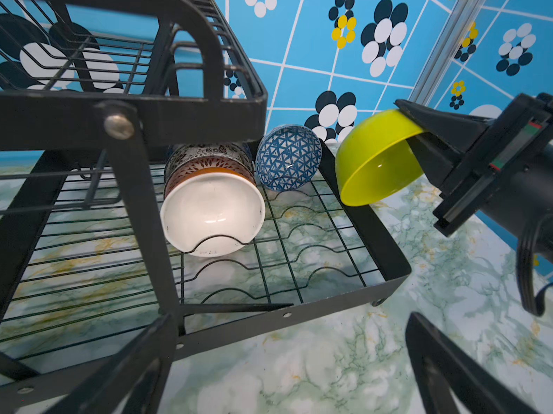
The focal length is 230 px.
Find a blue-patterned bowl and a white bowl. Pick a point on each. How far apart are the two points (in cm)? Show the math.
Blue-patterned bowl: pixel (288, 160), depth ≈ 42.6 cm
White bowl: pixel (213, 203), depth ≈ 31.4 cm
Difference in the image plane ≈ 12.2 cm
Depth difference = 42.6 - 31.4 = 11.2 cm
Total distance = √(difference in the image plane² + depth difference²) = √(12.2² + 11.2²) = 16.6 cm
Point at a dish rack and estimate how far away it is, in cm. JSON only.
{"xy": [71, 264], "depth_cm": 27.7}
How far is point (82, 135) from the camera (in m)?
0.077
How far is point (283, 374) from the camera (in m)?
0.242
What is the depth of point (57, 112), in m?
0.072
